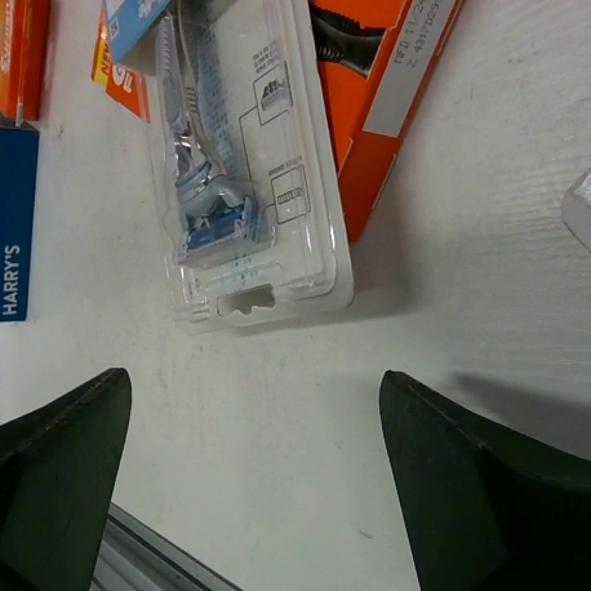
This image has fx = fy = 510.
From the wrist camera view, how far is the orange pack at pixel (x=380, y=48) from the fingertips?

Approx. 9.7 centimeters

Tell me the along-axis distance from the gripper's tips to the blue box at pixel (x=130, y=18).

Approx. 13.1 centimeters

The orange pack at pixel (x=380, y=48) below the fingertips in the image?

No

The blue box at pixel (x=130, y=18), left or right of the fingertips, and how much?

Left: 4.6 centimeters

